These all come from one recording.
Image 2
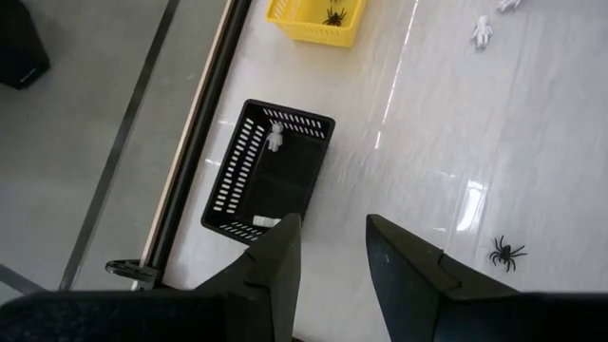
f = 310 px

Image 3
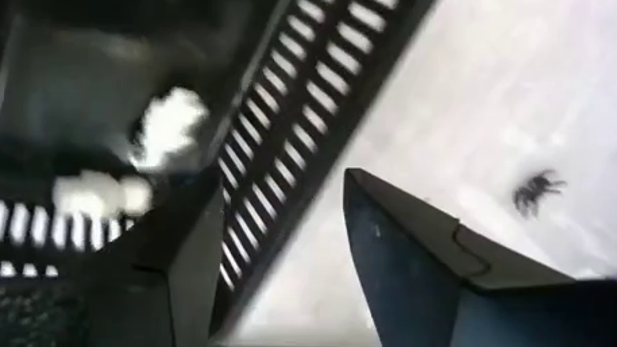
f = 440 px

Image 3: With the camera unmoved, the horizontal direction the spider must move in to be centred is left.
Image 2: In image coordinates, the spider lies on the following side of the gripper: right.
